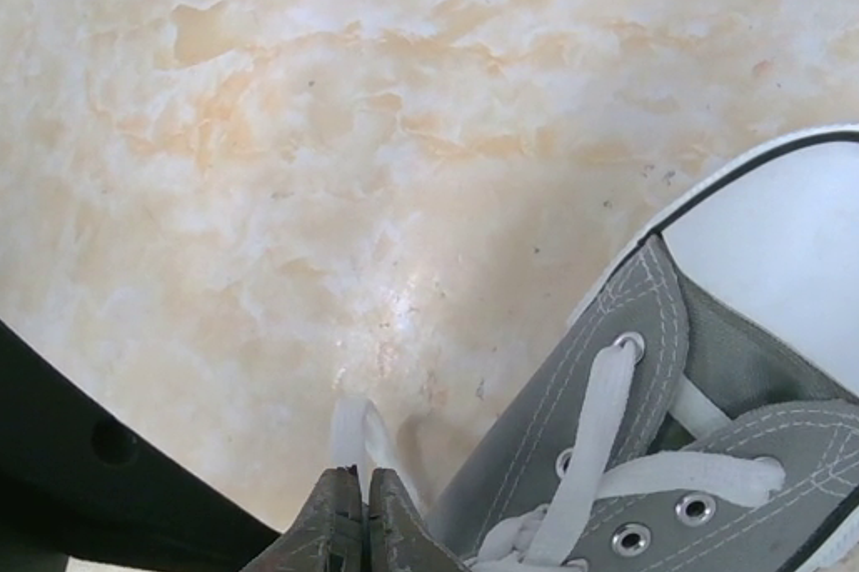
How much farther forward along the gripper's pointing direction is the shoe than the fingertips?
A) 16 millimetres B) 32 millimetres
A

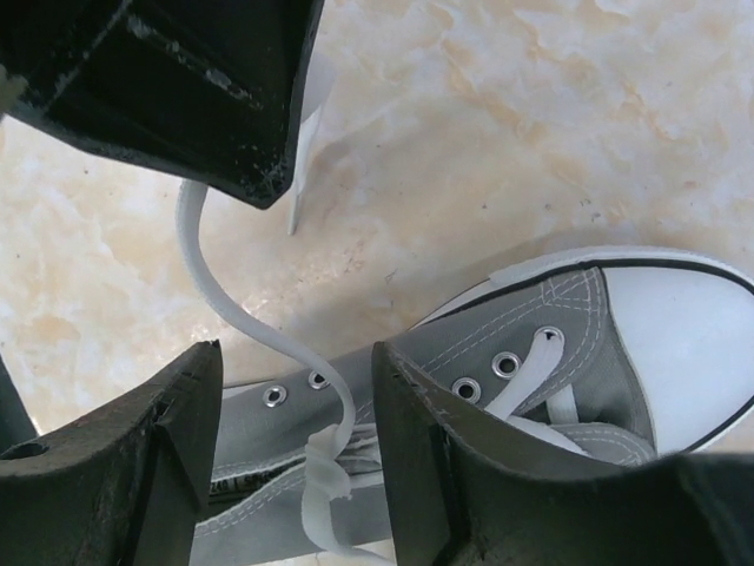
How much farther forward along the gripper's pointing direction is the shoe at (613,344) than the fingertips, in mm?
12 millimetres

